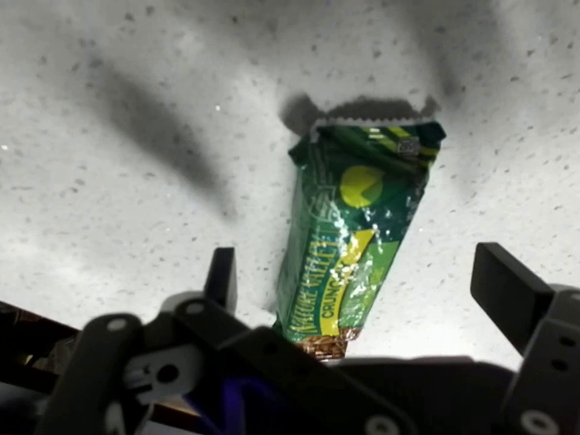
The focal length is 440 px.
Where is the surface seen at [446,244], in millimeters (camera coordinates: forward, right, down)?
(210, 73, 13)

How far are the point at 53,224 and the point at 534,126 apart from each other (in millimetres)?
181

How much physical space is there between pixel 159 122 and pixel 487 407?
11.5 cm

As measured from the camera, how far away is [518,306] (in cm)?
13.3

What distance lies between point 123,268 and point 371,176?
111mm

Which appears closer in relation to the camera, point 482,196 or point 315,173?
point 315,173

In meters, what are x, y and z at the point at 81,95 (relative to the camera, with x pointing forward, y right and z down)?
(0.126, -0.061, -0.036)

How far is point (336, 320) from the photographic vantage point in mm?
185

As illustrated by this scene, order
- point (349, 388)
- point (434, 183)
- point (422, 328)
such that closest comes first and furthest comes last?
1. point (349, 388)
2. point (434, 183)
3. point (422, 328)

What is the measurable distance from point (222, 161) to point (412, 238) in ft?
0.32

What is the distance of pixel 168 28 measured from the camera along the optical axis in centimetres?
11.7

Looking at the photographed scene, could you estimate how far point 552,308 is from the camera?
10.9 centimetres

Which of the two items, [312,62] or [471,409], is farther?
[312,62]

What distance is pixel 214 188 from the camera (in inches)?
6.32

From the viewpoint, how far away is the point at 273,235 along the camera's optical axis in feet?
0.61

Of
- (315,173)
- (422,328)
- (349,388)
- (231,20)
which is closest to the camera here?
(349,388)

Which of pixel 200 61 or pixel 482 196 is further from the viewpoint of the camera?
pixel 482 196

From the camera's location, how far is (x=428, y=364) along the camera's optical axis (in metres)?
0.10

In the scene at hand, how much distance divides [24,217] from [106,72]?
0.07 meters

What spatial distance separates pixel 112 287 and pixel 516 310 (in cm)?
15.6

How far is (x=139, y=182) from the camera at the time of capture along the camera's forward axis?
15.3 centimetres

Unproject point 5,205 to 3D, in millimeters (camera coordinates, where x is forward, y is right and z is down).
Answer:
(150, -99, -4)

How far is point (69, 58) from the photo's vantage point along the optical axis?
11.8 centimetres
